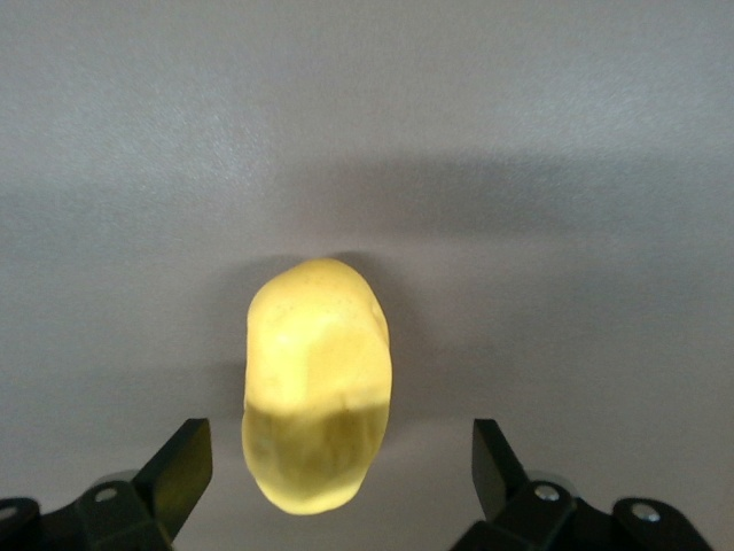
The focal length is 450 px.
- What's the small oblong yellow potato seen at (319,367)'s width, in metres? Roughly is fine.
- Approximately 0.05 m.
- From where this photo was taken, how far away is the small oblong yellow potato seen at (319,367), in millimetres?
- It's about 141 mm away.
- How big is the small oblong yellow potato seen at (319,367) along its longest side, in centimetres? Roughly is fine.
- Around 9 cm long.
